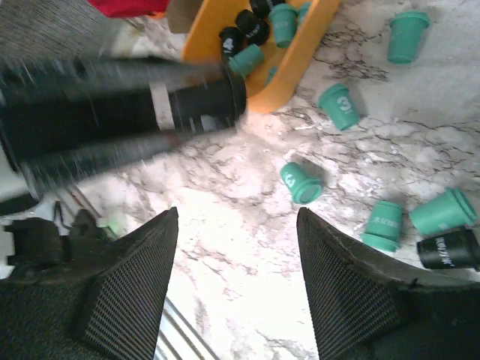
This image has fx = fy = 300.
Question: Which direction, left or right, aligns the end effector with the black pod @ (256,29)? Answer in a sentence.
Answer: Relative to the end effector, the black pod @ (256,29) falls on the right.

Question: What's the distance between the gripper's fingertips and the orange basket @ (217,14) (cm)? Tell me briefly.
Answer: The orange basket @ (217,14) lies roughly 35.3 centimeters from the fingertips.

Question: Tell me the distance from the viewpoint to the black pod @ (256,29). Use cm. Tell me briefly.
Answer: The scene depth at the black pod @ (256,29) is 38.1 centimeters.

